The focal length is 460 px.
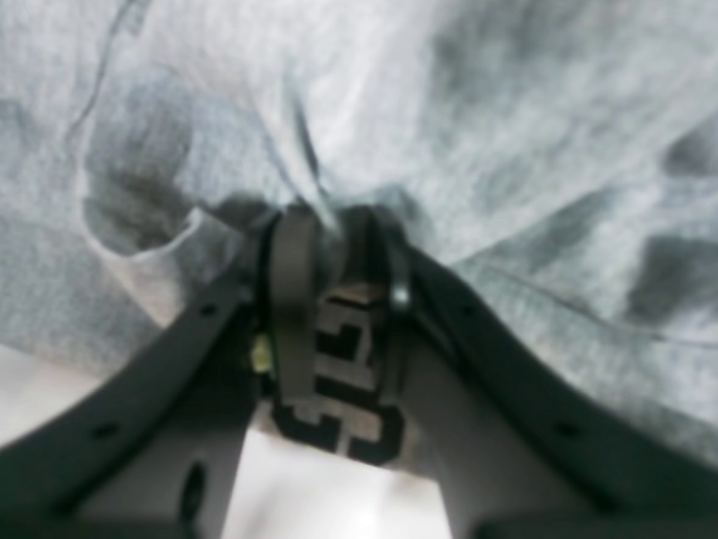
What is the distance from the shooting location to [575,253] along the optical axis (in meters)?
0.107

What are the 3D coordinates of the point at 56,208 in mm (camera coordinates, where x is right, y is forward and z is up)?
(-83, 120, 17)

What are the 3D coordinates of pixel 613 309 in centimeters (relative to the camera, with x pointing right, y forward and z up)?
(6.0, 11.1, -0.9)

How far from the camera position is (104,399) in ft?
0.199

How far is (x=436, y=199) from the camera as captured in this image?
105 millimetres

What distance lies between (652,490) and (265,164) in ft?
0.305

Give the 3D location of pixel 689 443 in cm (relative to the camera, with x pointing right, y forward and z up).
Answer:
(7.7, 10.9, -4.0)

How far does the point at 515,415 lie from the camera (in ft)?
0.198

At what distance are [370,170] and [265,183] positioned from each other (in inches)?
1.02

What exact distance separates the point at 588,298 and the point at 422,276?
4.7 centimetres

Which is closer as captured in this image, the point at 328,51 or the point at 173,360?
the point at 173,360

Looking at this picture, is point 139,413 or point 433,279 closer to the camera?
point 139,413

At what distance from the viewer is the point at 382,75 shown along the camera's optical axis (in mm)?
100

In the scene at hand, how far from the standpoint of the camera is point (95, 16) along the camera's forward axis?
4.16 inches

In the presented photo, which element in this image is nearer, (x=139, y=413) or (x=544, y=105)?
(x=139, y=413)

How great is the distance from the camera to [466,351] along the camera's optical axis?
72 mm

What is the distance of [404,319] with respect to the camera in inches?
3.42

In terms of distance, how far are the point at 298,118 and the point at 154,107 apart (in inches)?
1.46

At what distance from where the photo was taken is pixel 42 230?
0.402 feet

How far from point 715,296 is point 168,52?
0.454ft

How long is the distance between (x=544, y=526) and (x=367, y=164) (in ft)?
0.258
